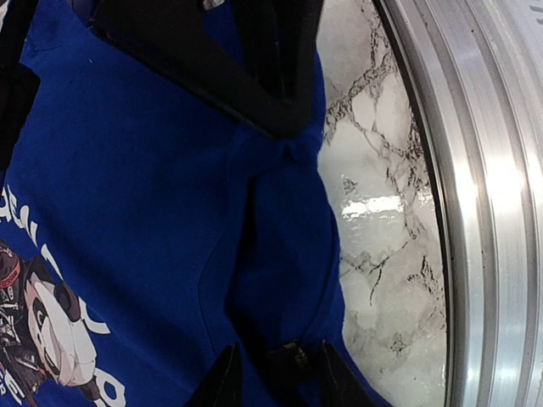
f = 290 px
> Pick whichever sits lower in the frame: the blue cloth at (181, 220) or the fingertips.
the fingertips
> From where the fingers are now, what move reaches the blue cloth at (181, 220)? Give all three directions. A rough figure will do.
left 4 centimeters, up 3 centimeters, forward 5 centimeters
